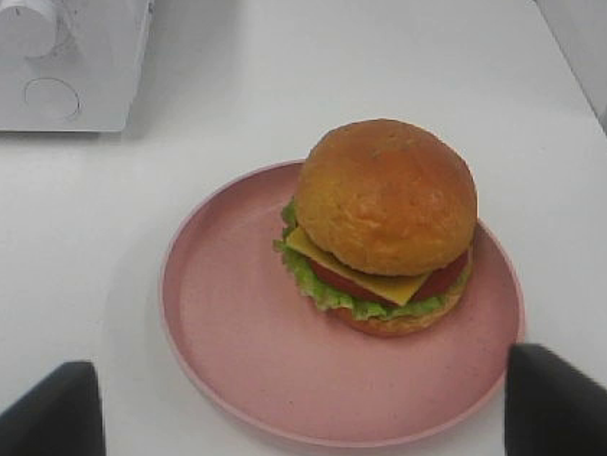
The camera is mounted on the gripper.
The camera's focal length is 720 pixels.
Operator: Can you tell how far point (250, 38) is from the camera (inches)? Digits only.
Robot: 24.0
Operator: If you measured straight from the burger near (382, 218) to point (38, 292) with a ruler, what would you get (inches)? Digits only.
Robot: 8.3
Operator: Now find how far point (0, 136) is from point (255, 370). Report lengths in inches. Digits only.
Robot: 10.4
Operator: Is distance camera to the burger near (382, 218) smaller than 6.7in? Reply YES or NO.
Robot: NO.
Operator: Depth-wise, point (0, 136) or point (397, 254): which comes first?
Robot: point (397, 254)
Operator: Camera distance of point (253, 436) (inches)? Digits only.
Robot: 14.5
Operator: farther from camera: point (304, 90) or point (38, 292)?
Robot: point (304, 90)
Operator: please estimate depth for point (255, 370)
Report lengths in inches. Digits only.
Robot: 15.2
